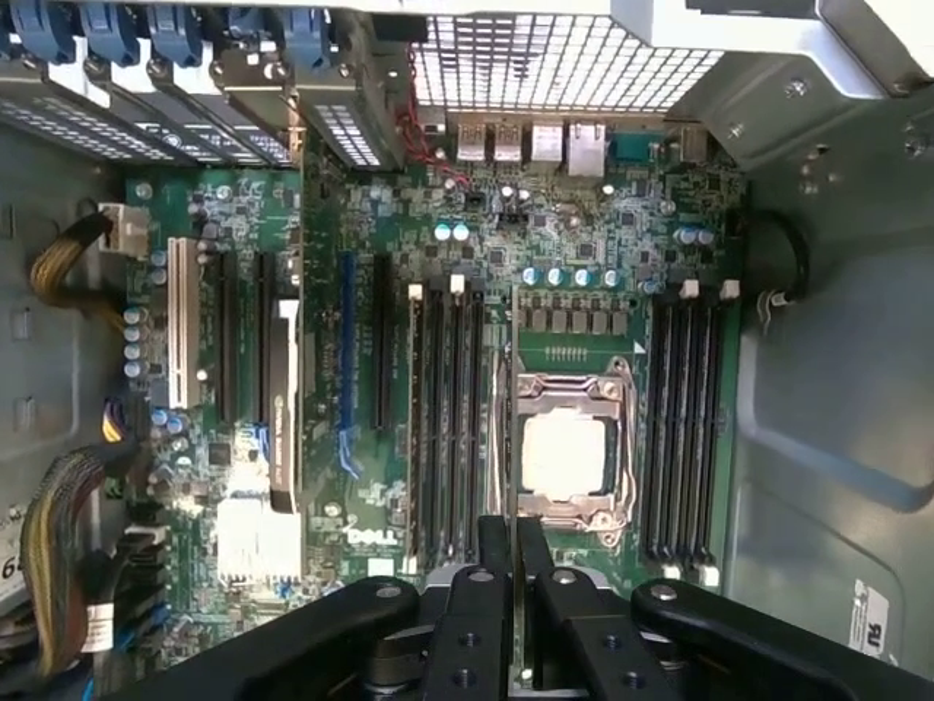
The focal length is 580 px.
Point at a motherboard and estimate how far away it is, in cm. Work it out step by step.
Location: (374, 361)
Opposite edges: (149, 412), (734, 381)
Apparent size = sqrt((734 - 149)^2 + (412 - 381)^2) = 586 px
True size: about 30.7 cm
Distance = focal length * true size / apparent size = 580 * 30.7 / 586 = 30.4 cm
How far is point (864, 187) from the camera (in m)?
0.202
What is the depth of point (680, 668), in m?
0.095
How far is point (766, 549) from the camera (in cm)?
27.0
